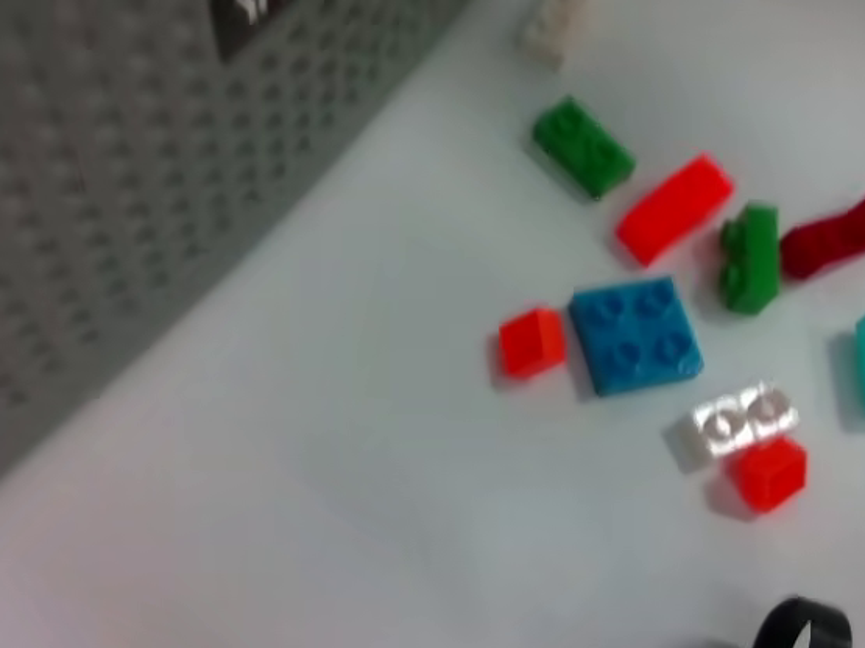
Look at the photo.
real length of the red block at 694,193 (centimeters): 4
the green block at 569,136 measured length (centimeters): 3
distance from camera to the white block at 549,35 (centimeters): 31
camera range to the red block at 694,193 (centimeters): 29
